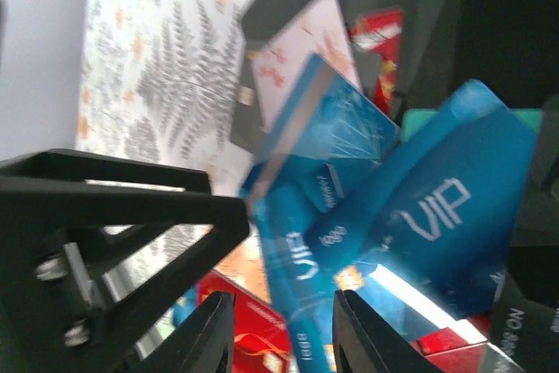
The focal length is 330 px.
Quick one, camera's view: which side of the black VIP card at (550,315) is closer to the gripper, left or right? Left.
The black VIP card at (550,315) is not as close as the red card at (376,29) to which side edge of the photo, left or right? Left.
